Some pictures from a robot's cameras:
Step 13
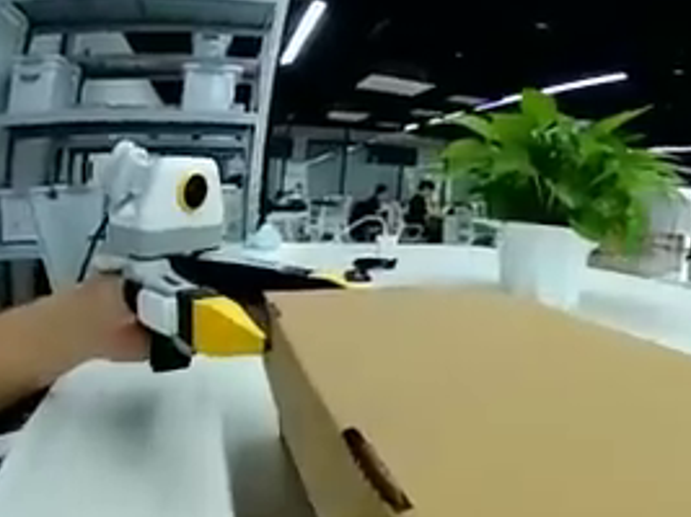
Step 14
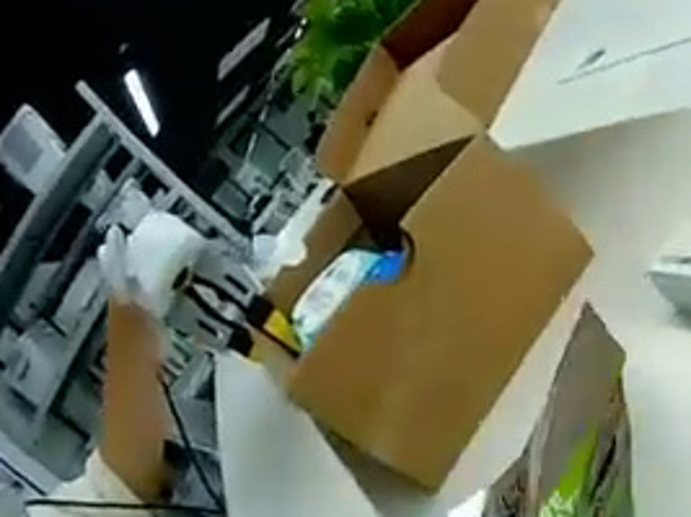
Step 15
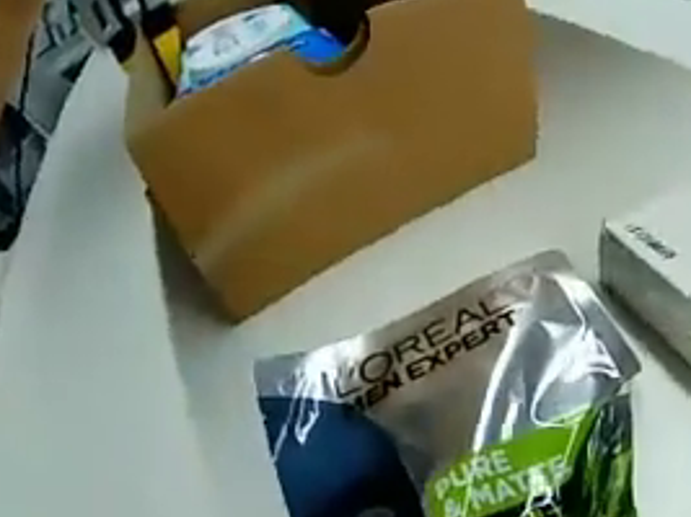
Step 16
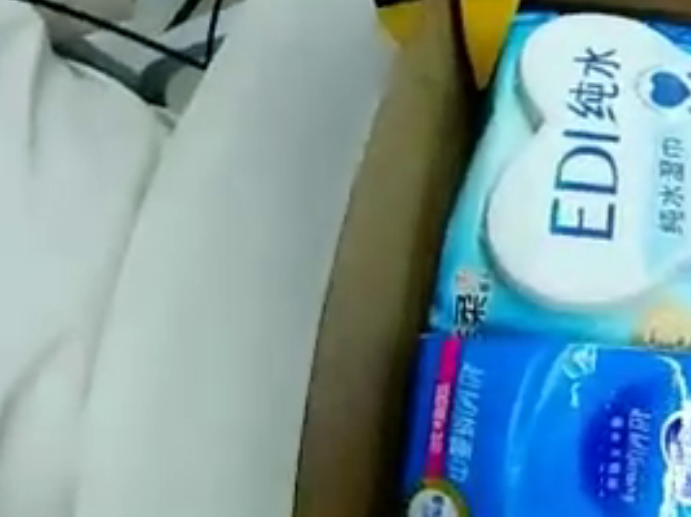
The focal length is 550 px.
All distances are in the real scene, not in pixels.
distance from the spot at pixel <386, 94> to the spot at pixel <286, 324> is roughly 11.9 centimeters
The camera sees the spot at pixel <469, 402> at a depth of 12.7 centimeters.
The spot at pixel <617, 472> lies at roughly 10.6 centimeters from the camera.
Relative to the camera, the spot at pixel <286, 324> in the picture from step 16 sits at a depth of 22.7 centimeters.
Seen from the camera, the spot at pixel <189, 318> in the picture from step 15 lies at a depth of 24.4 centimeters.
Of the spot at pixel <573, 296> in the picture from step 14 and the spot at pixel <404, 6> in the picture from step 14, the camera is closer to the spot at pixel <573, 296> in the picture from step 14.
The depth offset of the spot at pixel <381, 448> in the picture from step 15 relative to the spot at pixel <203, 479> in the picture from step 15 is -3.1 centimeters.
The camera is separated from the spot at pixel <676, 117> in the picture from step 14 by 29.2 centimeters.
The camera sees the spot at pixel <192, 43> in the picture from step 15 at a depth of 36.9 centimeters.
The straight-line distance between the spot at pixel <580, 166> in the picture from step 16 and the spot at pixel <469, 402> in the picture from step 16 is 7.3 centimeters.
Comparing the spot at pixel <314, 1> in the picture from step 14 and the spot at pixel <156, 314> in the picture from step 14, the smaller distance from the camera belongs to the spot at pixel <156, 314> in the picture from step 14.
